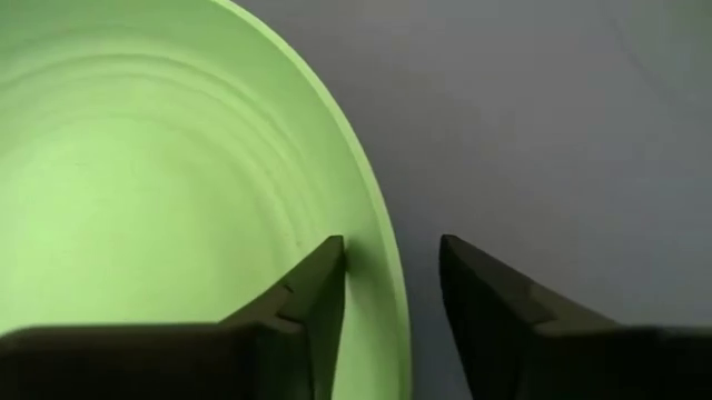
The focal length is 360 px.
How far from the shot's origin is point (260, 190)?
0.126m

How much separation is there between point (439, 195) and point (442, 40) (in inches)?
2.26

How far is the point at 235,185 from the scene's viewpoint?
5.05 inches

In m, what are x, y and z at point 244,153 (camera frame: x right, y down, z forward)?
(-0.039, -0.016, 0.127)

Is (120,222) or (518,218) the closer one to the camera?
(518,218)

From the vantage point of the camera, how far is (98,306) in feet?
0.430

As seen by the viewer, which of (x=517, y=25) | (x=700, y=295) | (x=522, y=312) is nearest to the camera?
(x=522, y=312)

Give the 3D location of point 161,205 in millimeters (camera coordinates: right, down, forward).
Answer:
(-71, 2, 132)

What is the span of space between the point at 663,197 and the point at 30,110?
0.225 meters

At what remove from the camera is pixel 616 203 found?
0.109m

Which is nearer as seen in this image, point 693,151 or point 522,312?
point 522,312

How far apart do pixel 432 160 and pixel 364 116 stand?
0.029m

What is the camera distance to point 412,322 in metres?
0.111

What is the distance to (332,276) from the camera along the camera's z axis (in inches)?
3.11

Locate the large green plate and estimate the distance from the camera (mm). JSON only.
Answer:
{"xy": [168, 200], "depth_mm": 132}

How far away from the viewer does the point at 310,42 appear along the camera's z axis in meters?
0.140

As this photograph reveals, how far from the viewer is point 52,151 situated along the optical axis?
141 millimetres

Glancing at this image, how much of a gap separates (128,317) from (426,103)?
0.131 metres
